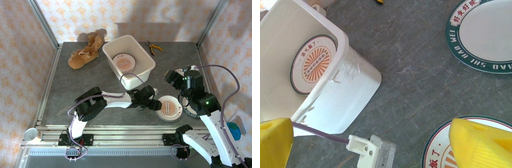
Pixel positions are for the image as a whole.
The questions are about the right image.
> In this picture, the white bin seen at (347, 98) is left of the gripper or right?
Left.
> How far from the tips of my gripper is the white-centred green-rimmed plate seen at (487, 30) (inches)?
13.6 in.
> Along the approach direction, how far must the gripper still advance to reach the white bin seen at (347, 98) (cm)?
20.6 cm.
